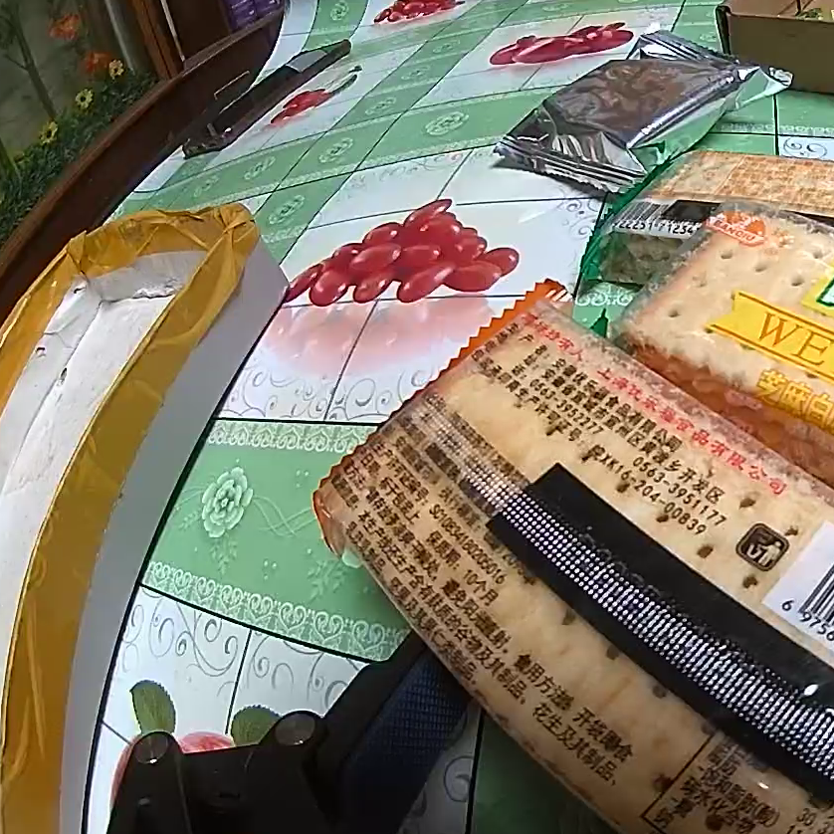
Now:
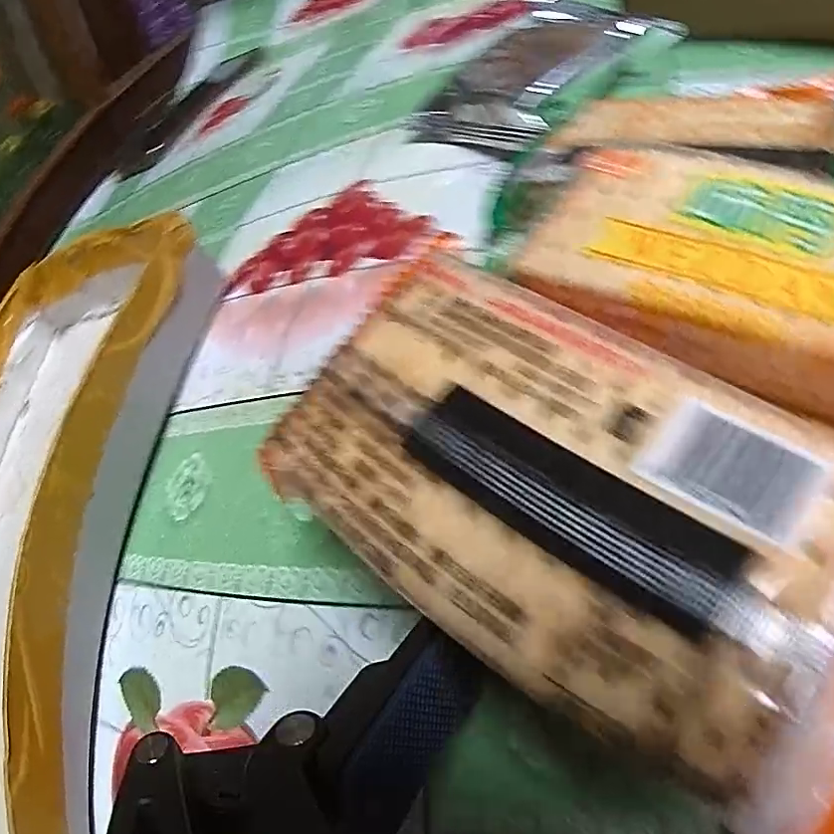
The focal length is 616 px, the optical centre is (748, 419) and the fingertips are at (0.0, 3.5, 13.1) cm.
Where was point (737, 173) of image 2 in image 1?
out of view
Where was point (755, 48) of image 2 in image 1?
out of view
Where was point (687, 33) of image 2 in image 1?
[788, 83]
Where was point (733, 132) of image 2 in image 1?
out of view
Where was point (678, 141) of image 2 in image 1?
[792, 208]
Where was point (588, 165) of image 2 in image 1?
[716, 228]
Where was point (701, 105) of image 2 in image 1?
[813, 169]
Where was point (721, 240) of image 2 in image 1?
out of view
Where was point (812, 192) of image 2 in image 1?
out of view
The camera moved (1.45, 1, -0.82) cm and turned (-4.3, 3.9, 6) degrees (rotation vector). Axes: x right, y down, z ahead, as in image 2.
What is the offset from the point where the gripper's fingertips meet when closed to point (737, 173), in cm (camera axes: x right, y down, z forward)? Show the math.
In image 1: out of view, so can't triangulate
Estimated depth ≈ 12.4 cm
Right of the camera ≈ -0.2 cm
Down from the camera ≈ -5.2 cm
From the fingertips = (right, down, depth) − fingertips = (-0.2, -5.2, 12.4) − (0.0, 3.5, 13.1) = (-0.2, -8.7, -0.7) cm
Between the fingers? no
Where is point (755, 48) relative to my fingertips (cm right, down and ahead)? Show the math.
In image 1: out of view, so can't triangulate
Estimated depth ≈ 23.5 cm
Right of the camera ≈ 0.3 cm
Down from the camera ≈ -16.3 cm
From the fingertips = (right, down, depth) − fingertips = (0.3, -16.3, 23.5) − (0.0, 3.5, 13.1) = (0.3, -19.8, 10.4) cm
Between the fingers? no
